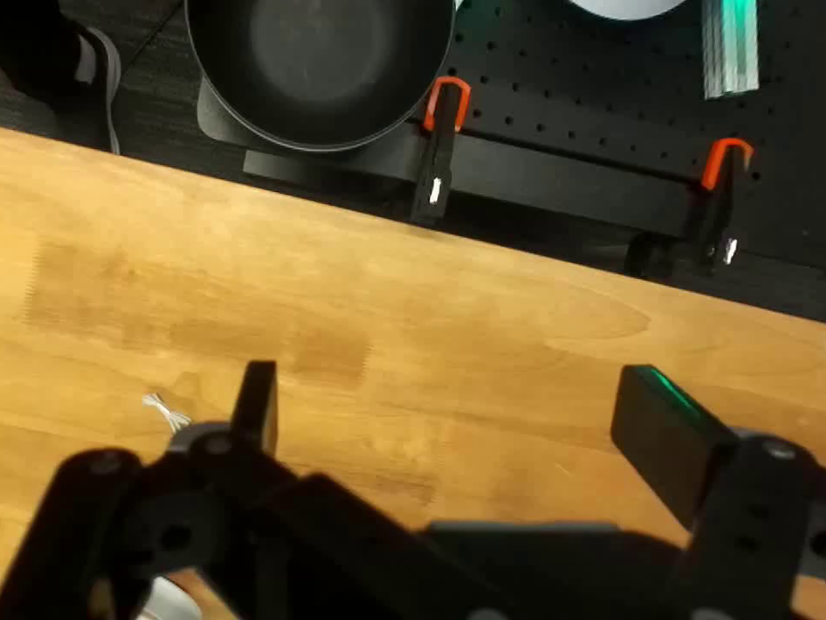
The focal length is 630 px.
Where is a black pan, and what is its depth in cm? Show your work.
Position in the image: (321, 52)
Opposite edges: (201, 76), (436, 76)
Apparent span = 436 - 201 = 235 px
Actual span: about 19.0 cm
Distance = focal length * actual span / apparent span = 630 * 19.0 / 235 = 50.9 cm
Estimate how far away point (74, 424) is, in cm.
50.8
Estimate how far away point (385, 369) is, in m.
0.520
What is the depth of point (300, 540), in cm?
8.6
